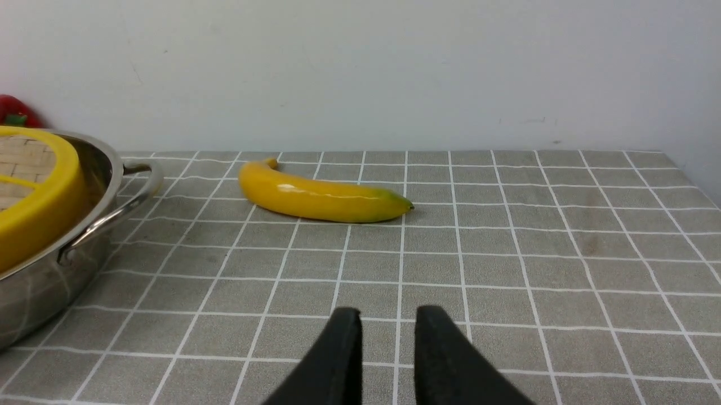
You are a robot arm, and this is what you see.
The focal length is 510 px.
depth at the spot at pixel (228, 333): 34.8cm.
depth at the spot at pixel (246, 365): 32.4cm.
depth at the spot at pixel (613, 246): 43.0cm.
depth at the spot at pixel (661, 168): 54.9cm.
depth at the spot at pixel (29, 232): 31.8cm.
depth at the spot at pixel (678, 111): 55.8cm.
